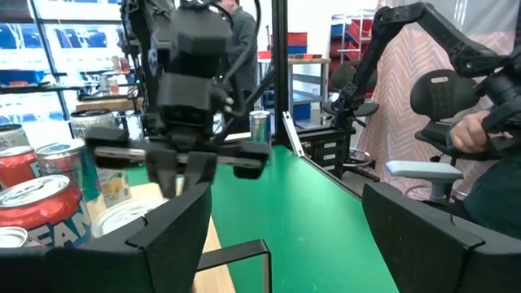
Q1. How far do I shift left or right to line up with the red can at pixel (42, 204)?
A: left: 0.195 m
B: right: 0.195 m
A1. A

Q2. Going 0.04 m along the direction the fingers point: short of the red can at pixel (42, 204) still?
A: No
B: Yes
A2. B

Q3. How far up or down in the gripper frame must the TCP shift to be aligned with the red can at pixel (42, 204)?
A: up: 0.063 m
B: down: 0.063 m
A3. B

